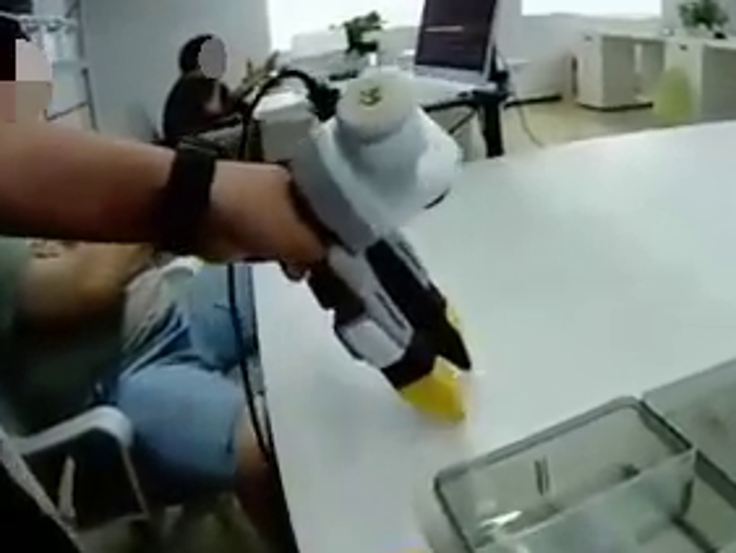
the seated person at 113,335 camera depth: 35.7 inches
pixel 309,350 camera depth: 18.4 inches
pixel 285,389 observed depth: 16.7 inches
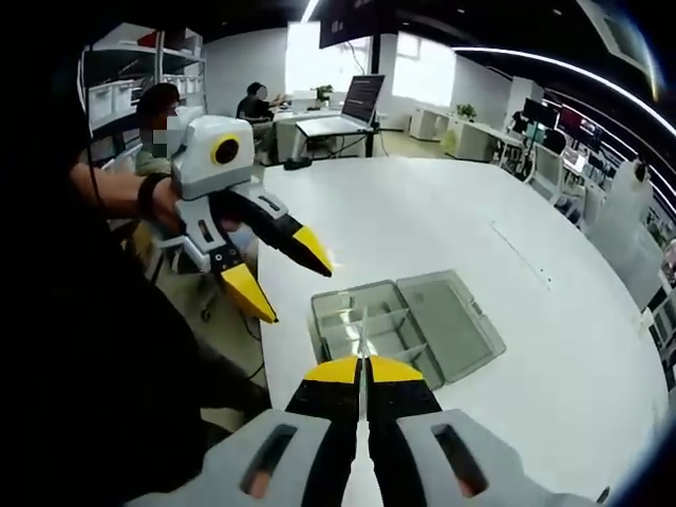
the laptop at 364,100 camera depth: 31.1 inches
pixel 343,224 camera depth: 19.0 inches
pixel 424,176 observed depth: 28.8 inches
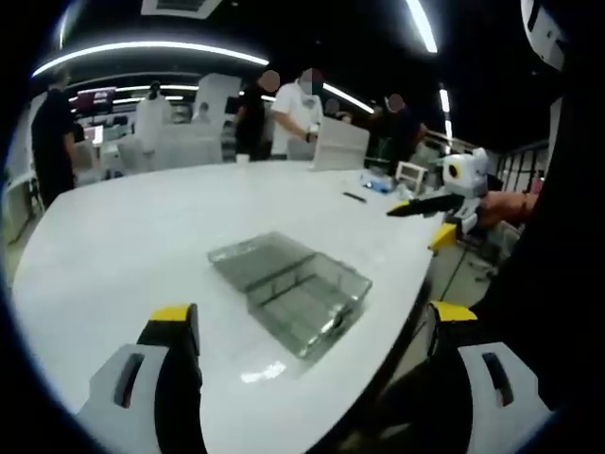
the white table at 142,235 camera depth: 13.6 inches
pixel 289,354 camera depth: 8.3 inches
pixel 255,170 observed depth: 41.6 inches
